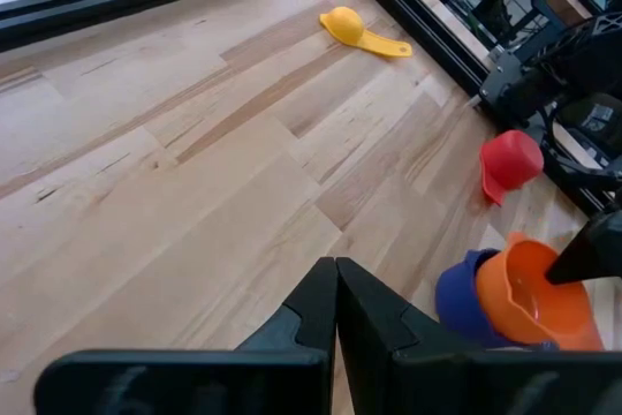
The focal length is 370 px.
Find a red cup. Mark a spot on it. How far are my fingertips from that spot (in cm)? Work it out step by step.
Where the fingertips would meet: pixel (338, 276), depth ≈ 11.0 cm
Red cup: pixel (510, 153), depth ≈ 47.6 cm
Ahead = object depth − fingertip depth = 47.6 − 11.0 = 36.6 cm
Right of the fingertips ≈ 25.5 cm
Down from the fingertips ≈ -9.2 cm
Total distance = √(ahead² + right² + down²) = √(36.6² + 25.5² + (-9.2)²) = 45.5 cm
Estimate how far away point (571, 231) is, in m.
0.541
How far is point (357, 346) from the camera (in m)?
0.079
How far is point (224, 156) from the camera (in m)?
0.315
